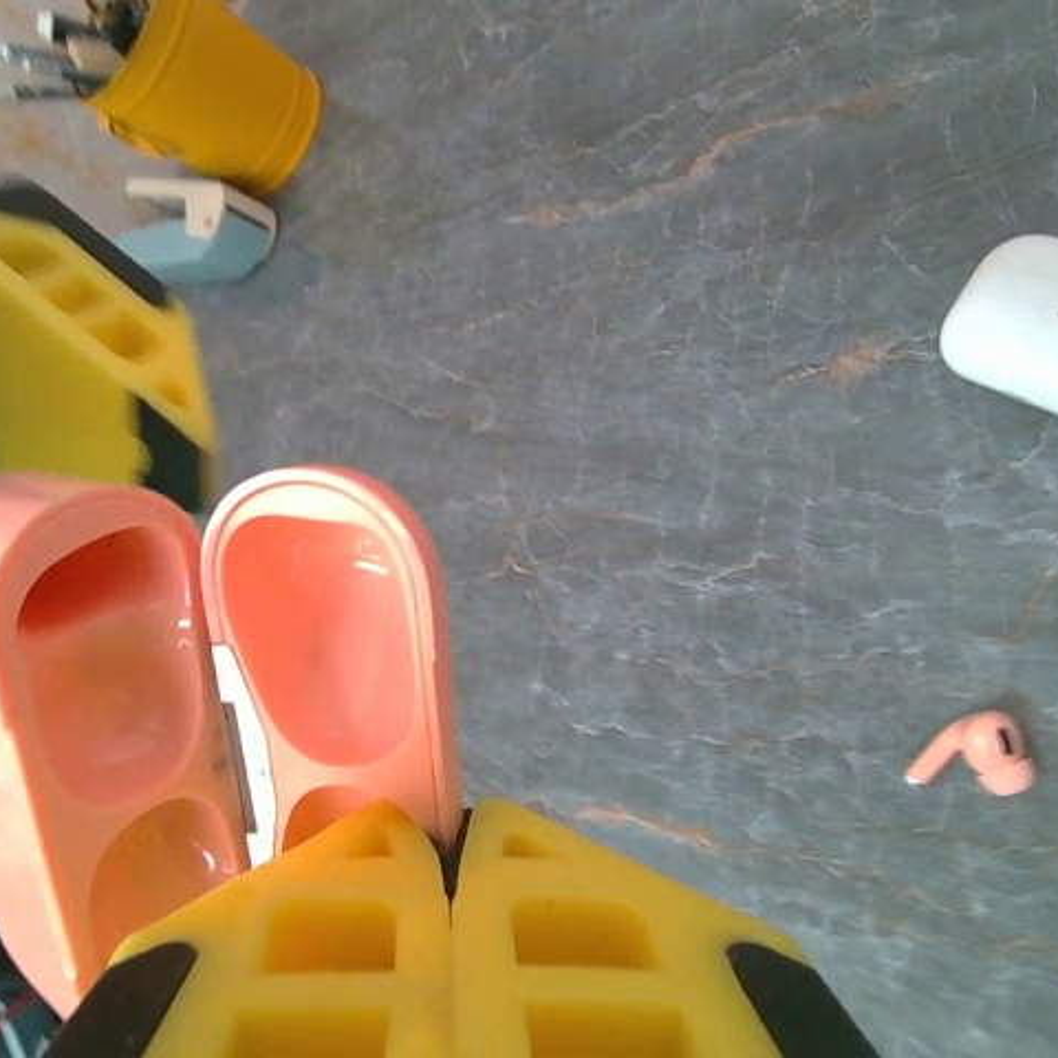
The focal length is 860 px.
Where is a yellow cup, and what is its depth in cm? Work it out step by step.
Pixel: (201, 93)
Edges: (136, 46), (302, 158)
Size in pixels = √((302 − 136)² + (158 − 46)²) = 200 px
Physical size ≈ 11.2 cm
Depth = focal length × physical size ÷ size in pixels = 860 × 11.2 ÷ 200 = 48.2 cm
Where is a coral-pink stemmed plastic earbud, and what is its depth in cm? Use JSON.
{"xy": [986, 737], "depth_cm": 22.8}
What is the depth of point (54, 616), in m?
0.090
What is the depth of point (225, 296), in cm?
55.8
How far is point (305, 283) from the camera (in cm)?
50.4
